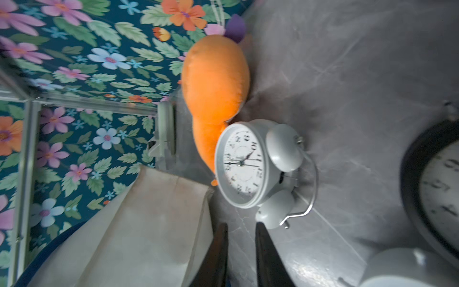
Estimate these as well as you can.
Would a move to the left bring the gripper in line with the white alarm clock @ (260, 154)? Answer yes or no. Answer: No
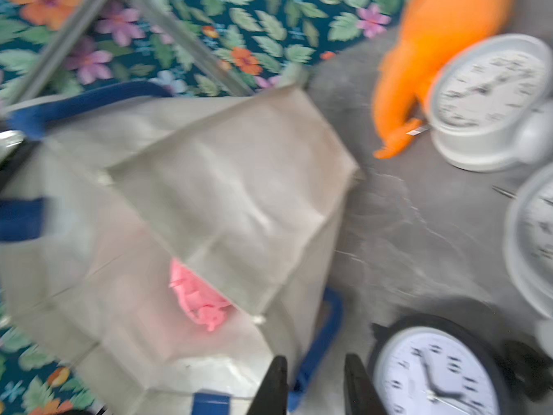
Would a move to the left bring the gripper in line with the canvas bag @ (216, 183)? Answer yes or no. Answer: Yes
